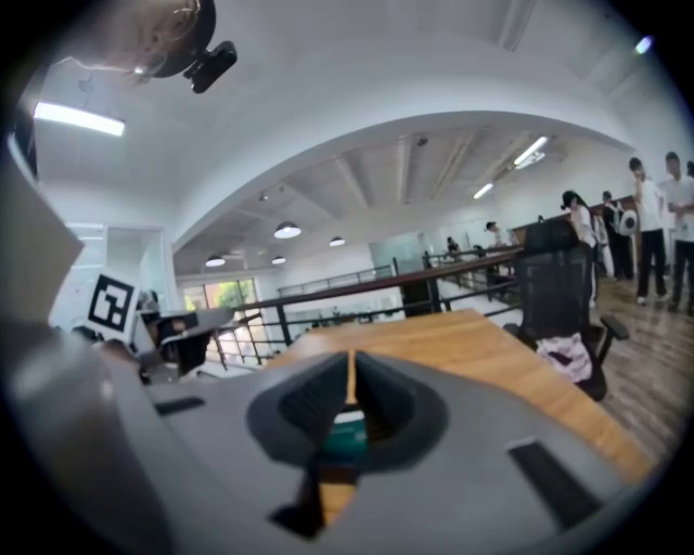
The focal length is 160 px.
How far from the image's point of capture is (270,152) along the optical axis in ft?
3.969

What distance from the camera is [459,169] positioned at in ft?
12.004

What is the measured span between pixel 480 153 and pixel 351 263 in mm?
5592

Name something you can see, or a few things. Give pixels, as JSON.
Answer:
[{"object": "packet", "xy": [349, 434]}]

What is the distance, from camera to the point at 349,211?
20.806ft

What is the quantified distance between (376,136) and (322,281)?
20.072 ft

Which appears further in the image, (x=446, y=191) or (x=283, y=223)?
(x=446, y=191)

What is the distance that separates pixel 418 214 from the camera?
586.7cm

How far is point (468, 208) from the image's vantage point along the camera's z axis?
525.1cm

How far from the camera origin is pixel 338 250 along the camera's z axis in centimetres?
671.9

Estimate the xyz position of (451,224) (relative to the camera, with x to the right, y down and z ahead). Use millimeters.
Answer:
(3843, -1821, 5532)

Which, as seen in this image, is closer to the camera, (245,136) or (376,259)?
(245,136)

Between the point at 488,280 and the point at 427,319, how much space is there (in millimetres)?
2260

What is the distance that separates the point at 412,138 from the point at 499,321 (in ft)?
11.620

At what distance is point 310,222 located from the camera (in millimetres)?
6406

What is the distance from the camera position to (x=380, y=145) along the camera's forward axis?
296.4 cm

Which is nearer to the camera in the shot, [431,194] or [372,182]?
[372,182]

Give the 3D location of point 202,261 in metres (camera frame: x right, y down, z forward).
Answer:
(-5.133, -0.372, 4.481)
